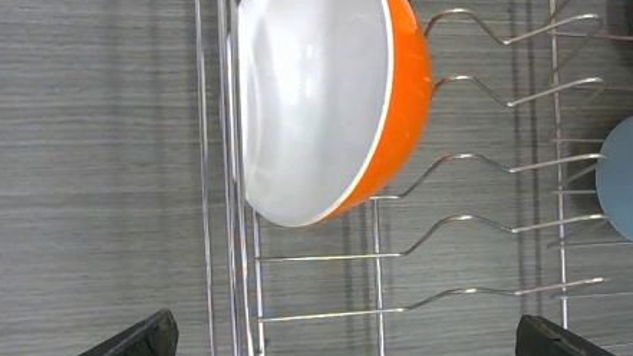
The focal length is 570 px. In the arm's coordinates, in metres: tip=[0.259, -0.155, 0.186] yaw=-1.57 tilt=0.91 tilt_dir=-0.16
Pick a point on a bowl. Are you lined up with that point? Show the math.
Bowl: at (336, 88)
Where the gripper would land if it went straight down: (294, 295)
Gap right in the picture ≈ 0.010 m
Gap up in the picture ≈ 0.092 m
Picture right, in the arm's axes = (cos(yaw), sin(yaw)) = (cos(-1.57), sin(-1.57)) = (0.001, -1.000)
Picture up, in the arm's axes = (-sin(yaw), cos(yaw)) = (1.000, 0.001)
Move = gap right · picture right + gap up · picture up = 0.010 · (0.001, -1.000) + 0.092 · (1.000, 0.001) = (0.092, -0.010) m
Target = tip + move = (0.259, -0.155) + (0.092, -0.010) = (0.351, -0.165) m
Distance to move = √(0.092² + (-0.010)²) = 0.093 m
Lined up (within 0.02 m)? 0.093 ≥ 0.02, so no
